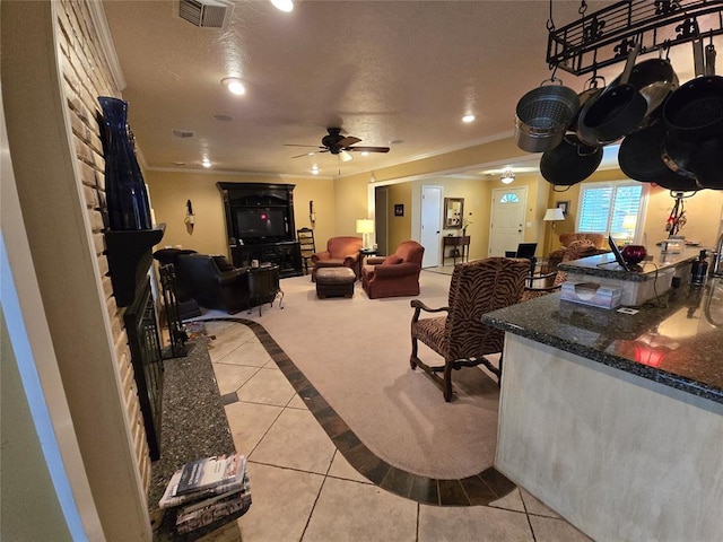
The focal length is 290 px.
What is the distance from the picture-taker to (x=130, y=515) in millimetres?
1050

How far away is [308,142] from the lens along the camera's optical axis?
421 cm

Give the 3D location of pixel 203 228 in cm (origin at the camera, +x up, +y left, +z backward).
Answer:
(96, 359, -660)

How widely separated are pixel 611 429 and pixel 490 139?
382 centimetres

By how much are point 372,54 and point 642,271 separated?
2066mm

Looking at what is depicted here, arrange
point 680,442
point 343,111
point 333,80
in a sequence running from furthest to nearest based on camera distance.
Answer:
point 343,111 > point 333,80 > point 680,442

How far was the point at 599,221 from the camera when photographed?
676 centimetres

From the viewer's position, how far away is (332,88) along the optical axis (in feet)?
7.95

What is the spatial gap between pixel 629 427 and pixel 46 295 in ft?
6.78

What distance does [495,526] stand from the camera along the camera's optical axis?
4.43ft

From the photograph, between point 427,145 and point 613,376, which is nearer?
point 613,376

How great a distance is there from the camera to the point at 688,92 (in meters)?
1.13

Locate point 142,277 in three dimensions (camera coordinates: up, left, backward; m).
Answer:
(-0.03, 1.15, -1.53)

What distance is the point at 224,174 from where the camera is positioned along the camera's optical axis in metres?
6.64

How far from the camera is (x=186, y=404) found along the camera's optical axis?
71.3 inches

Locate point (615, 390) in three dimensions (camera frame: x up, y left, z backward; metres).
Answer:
(-0.48, -1.02, -1.16)

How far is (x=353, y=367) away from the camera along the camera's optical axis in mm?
2750

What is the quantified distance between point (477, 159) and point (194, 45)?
367 cm

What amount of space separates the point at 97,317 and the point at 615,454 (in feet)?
6.51

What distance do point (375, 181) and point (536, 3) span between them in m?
5.01

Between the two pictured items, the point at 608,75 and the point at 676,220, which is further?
the point at 676,220

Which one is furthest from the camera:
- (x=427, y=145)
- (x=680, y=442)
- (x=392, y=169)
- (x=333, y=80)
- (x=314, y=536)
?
(x=392, y=169)

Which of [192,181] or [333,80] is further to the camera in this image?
[192,181]
